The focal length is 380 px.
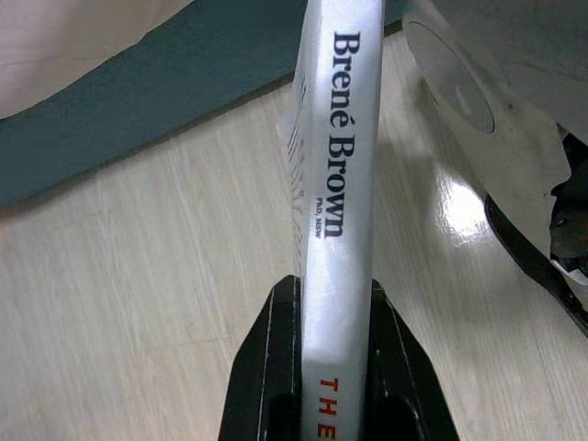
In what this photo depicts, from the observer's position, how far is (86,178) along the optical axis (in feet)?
2.019

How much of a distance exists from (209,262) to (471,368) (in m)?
0.363

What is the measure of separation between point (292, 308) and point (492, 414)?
1.470ft

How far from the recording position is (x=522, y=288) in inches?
15.78

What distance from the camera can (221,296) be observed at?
538mm

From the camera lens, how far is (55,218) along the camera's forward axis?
0.658 m

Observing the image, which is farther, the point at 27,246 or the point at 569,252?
the point at 27,246

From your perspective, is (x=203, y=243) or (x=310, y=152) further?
(x=203, y=243)

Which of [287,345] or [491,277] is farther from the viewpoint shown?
[491,277]

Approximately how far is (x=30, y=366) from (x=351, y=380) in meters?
0.884

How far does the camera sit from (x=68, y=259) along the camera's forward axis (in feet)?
2.158

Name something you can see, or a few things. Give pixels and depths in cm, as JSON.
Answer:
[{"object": "white book", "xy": [339, 185], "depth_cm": 6.8}]

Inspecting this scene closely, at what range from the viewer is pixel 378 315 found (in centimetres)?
7.9

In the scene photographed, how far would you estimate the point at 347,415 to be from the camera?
0.068 m

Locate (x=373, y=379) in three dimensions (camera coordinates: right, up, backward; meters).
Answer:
(0.014, -0.029, -0.068)

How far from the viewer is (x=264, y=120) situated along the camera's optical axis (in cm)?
48.1

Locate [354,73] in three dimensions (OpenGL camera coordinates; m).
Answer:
(0.011, 0.027, -0.068)

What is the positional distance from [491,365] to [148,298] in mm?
491
